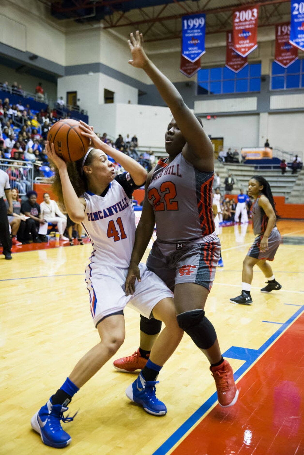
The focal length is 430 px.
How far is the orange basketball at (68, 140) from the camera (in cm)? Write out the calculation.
Edges: (56, 121), (80, 159)
True span ≈ 25.3 cm
Span in pixels = √((80 − 56)² + (159 − 121)²) = 45 px
Depth = focal length × true span ÷ span in pixels = 430 × 25.3 ÷ 45 = 241.8 cm
